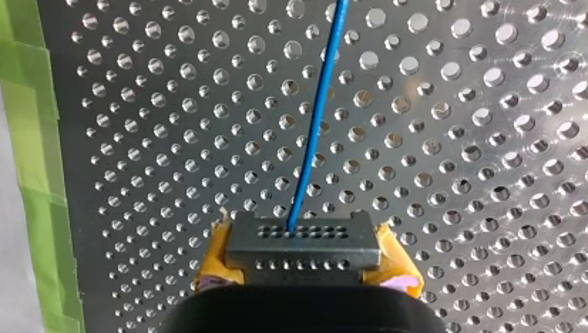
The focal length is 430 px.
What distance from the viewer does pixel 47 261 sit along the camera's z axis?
34.8cm

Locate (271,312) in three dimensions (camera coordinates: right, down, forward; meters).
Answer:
(-0.004, 0.026, 0.076)

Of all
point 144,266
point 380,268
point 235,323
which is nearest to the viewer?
point 235,323

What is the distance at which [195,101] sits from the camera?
25.3 cm

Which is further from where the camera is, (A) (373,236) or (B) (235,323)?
(A) (373,236)

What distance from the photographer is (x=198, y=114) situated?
0.841 ft

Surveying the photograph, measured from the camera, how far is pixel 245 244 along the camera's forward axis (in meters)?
0.118

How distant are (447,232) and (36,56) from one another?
27.1 cm

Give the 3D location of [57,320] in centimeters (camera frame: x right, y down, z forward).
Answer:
(-21.0, 13.7, 37.9)

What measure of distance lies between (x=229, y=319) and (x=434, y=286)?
0.725ft

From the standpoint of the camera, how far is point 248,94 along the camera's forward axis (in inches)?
9.57

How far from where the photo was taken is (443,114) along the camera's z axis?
22.1 cm

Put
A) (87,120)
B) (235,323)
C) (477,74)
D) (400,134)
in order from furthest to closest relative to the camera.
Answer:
(87,120), (400,134), (477,74), (235,323)

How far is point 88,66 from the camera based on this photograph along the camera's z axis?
26.1cm

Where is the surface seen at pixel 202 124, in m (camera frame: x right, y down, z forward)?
(-0.055, -0.025, 0.260)

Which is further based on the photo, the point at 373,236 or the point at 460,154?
the point at 460,154

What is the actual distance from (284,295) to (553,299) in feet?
0.771

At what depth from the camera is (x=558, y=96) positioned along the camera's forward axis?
20.4cm

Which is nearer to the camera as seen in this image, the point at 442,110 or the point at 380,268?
the point at 380,268

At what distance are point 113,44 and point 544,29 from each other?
0.224m

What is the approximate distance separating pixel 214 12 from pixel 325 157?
9.8 centimetres

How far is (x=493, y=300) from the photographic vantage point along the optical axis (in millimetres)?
259

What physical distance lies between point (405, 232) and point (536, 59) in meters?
0.114
